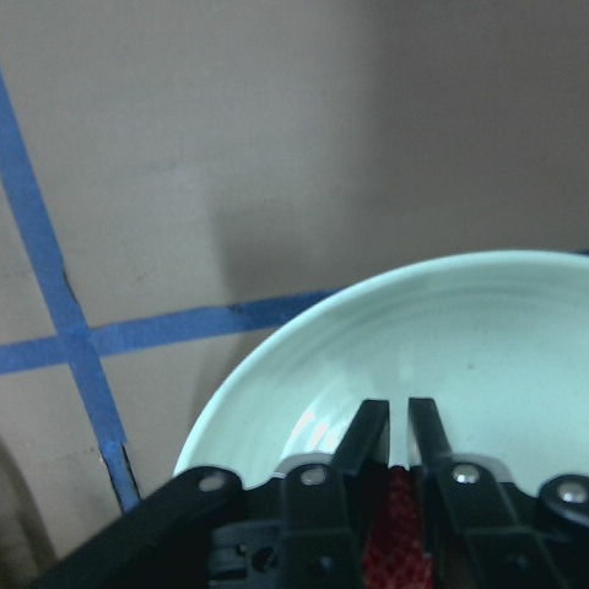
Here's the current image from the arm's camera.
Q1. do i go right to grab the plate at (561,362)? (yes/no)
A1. yes

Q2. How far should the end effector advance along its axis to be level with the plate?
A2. 0.9 inches

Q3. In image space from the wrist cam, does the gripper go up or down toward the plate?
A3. up

